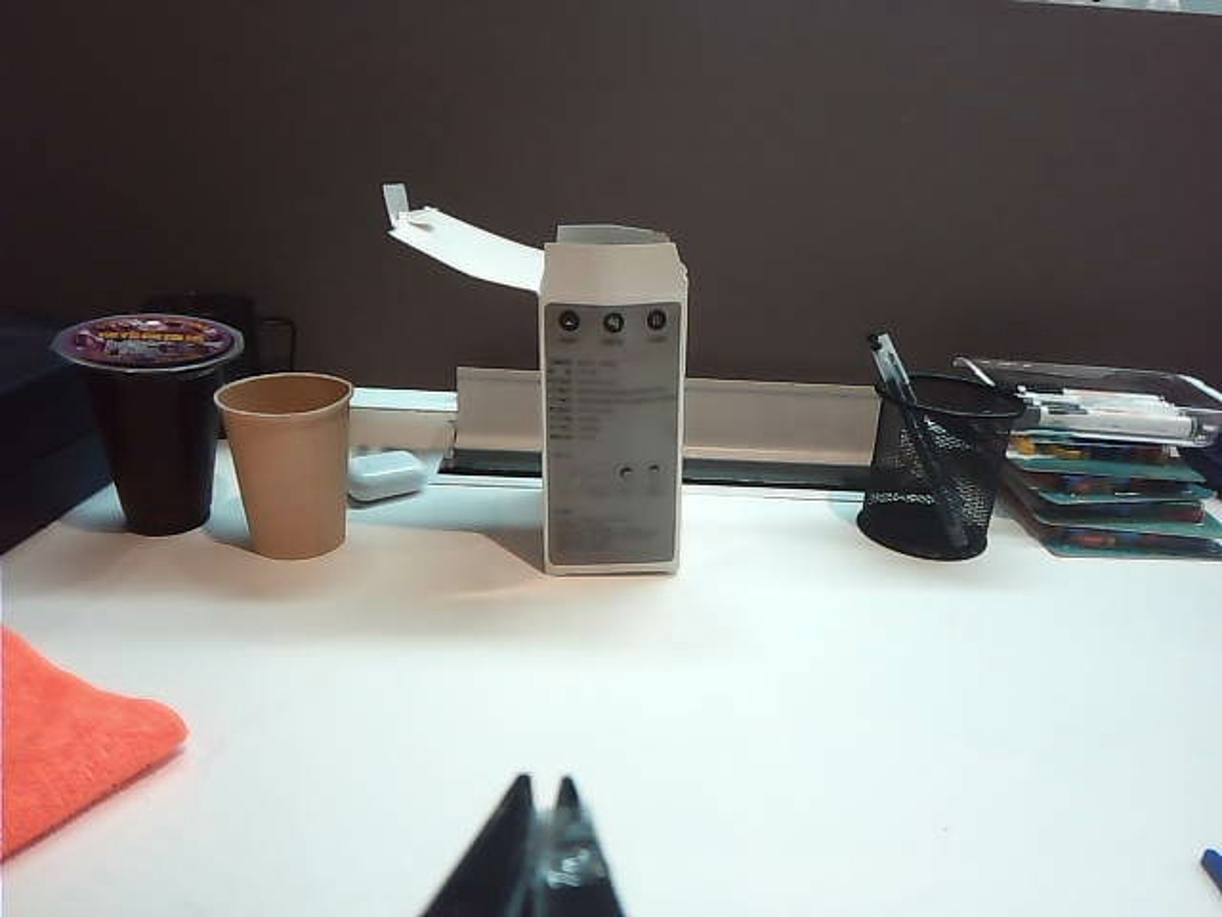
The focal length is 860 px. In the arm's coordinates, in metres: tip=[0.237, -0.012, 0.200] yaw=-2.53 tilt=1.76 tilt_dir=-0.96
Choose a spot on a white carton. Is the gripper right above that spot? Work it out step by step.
White carton: at (611, 409)
Where the gripper would land: below the image
Gap right in the image ≈ -0.001 m
Gap up in the image ≈ 0.375 m
Image right, in the arm's axes = (cos(yaw), sin(yaw)) = (cos(-2.53), sin(-2.53)) = (-0.819, -0.574)
Image up, in the arm's axes = (-sin(yaw), cos(yaw)) = (0.574, -0.819)
Move = gap right × image right + gap up × image up = -0.001 × (-0.819, -0.574) + 0.375 × (0.574, -0.819) = (0.216, -0.307) m
Target = tip + move = (0.237, -0.012) + (0.216, -0.307) = (0.453, -0.319) m
Length of the move = √(0.216² + (-0.307)²) = 0.375 m
Lined up (within 0.02 m)? 0.375 ≥ 0.02, so no
